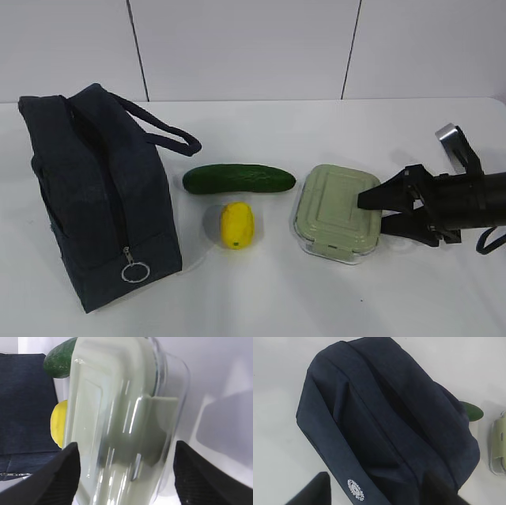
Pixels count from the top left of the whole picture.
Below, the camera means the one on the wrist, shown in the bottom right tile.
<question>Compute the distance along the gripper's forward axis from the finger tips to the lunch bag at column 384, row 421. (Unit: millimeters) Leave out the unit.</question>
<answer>112</answer>
